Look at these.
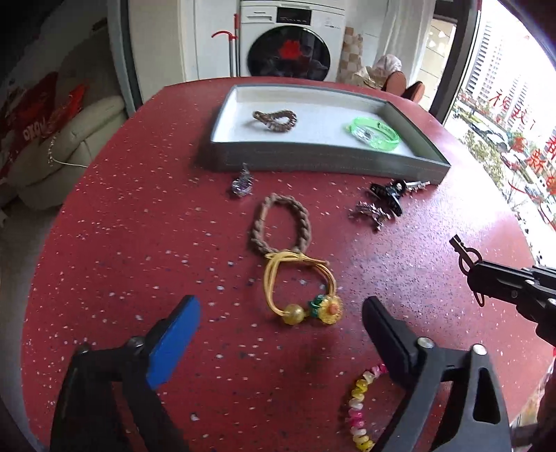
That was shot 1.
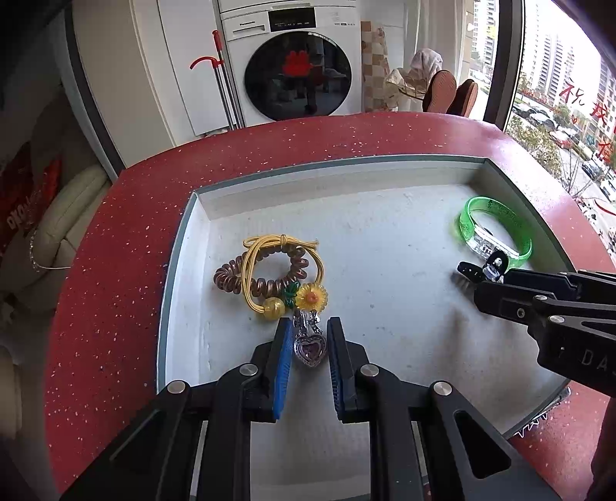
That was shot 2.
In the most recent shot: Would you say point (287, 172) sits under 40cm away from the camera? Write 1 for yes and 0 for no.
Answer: 1
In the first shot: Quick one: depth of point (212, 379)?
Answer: 11cm.
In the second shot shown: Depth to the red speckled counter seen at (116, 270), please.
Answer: It's roughly 18cm from the lens.
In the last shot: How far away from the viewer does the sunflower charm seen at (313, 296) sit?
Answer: 14cm.
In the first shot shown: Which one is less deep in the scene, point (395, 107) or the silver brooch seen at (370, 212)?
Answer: The closer one is the silver brooch seen at (370, 212).
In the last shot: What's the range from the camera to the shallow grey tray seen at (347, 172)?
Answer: 18cm.
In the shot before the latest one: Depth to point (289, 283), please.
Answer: Its depth is about 15cm.
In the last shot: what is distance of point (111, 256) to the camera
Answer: 19cm, roughly.
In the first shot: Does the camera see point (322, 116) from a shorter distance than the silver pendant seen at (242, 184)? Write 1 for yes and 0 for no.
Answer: 0
